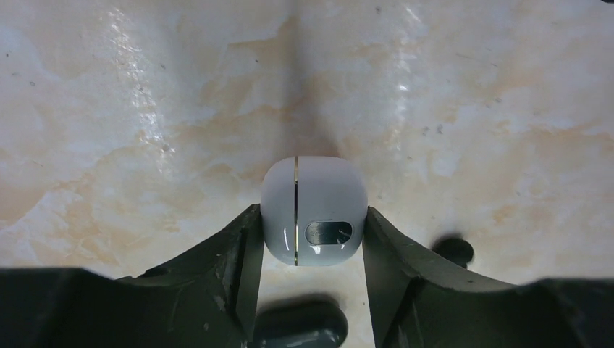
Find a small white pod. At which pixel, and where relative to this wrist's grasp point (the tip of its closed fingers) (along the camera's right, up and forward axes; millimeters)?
[313,211], offset (0, 5, -30)

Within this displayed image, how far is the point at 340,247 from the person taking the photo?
12.6 cm

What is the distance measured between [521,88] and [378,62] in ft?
0.222

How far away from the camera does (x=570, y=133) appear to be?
0.153 meters

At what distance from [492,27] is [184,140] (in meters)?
0.137

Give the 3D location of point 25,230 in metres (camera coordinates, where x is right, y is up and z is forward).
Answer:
(-0.147, -0.029, 0.159)

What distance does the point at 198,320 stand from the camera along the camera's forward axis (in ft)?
0.205

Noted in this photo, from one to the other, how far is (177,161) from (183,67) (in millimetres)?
44

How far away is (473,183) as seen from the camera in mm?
165

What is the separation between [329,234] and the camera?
12.3 centimetres

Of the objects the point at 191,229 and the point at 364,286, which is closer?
the point at 191,229

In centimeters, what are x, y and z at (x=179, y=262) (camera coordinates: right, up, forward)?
(-3.4, -2.3, 8.1)

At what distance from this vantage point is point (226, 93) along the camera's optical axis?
5.11 inches

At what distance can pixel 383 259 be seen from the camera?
9.7cm

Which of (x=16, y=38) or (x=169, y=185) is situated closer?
(x=16, y=38)

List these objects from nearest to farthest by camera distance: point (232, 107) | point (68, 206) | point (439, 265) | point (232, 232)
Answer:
point (439, 265) < point (232, 232) < point (232, 107) < point (68, 206)

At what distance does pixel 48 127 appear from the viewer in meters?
0.131
